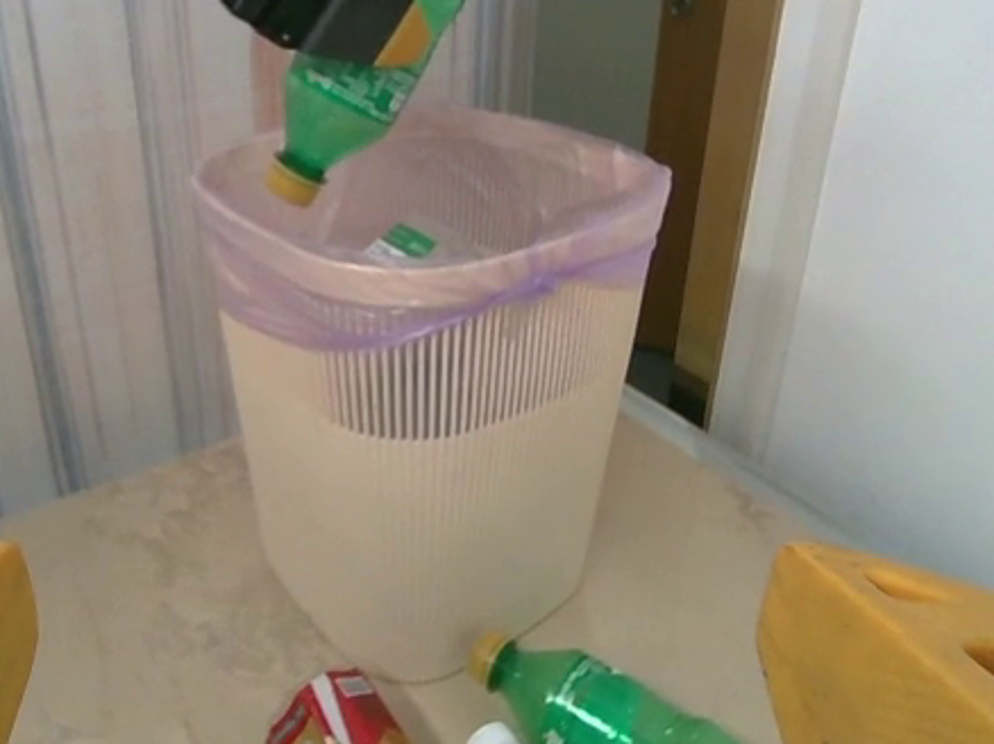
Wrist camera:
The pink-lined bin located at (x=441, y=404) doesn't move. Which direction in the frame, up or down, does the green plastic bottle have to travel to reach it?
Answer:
down
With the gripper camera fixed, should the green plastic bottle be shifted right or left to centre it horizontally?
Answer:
right
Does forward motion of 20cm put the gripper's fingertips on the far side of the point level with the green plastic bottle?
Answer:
no
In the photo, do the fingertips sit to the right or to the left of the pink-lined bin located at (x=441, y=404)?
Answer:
left
